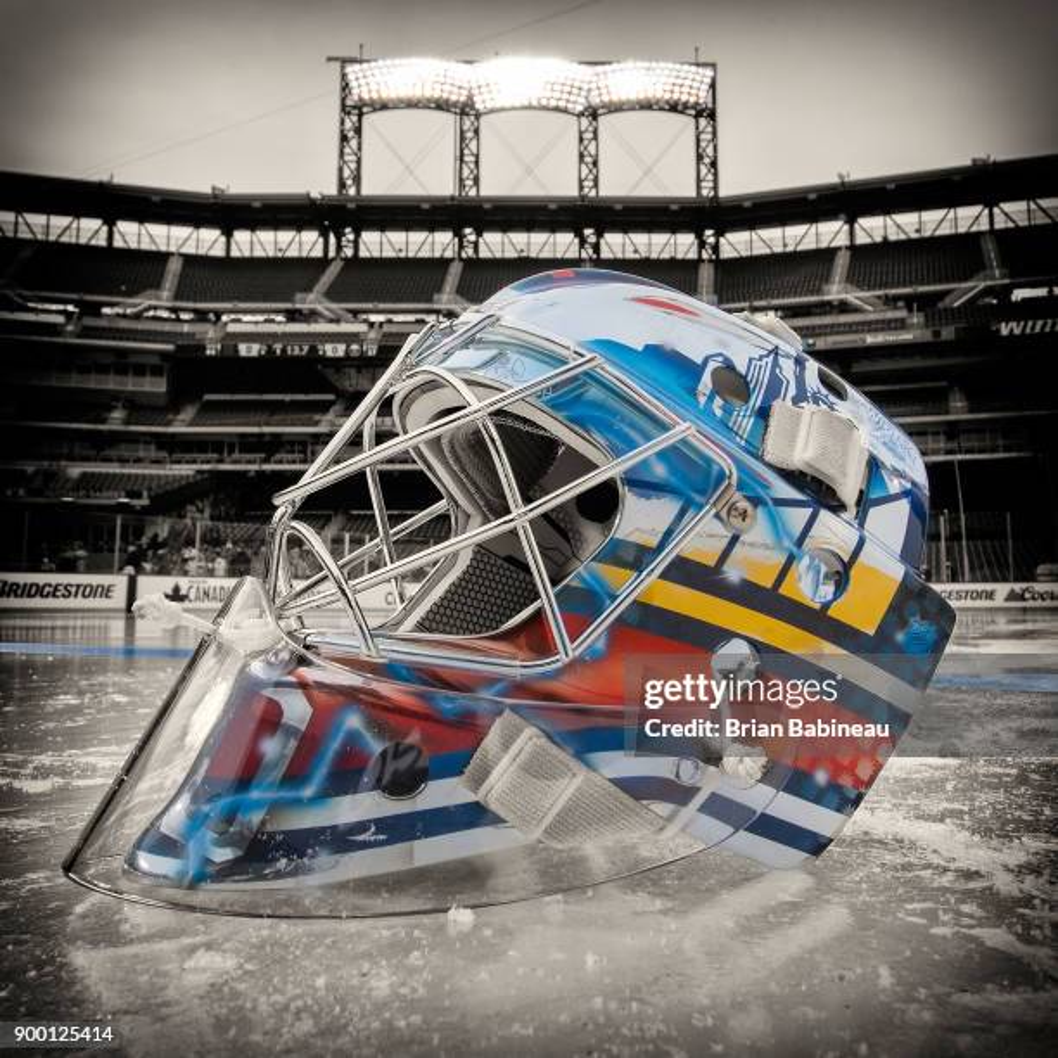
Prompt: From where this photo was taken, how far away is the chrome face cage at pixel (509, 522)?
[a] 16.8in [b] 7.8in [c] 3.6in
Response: a

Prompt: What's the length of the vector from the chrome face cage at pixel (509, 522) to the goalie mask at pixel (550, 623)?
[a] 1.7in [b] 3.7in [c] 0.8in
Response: a

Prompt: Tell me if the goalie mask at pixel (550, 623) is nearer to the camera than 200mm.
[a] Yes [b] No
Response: b

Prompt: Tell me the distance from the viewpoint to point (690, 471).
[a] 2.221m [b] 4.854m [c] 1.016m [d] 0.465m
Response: d

